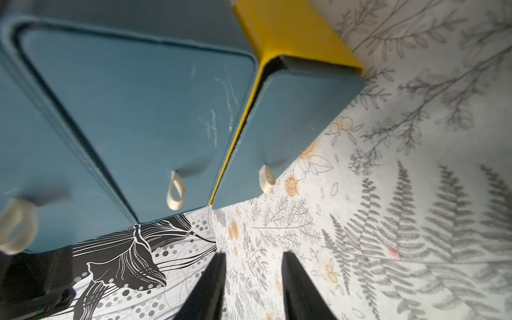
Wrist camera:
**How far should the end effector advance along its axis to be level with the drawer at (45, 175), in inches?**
0.4 inches

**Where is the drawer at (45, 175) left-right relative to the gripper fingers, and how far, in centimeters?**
10.0 centimeters to the left

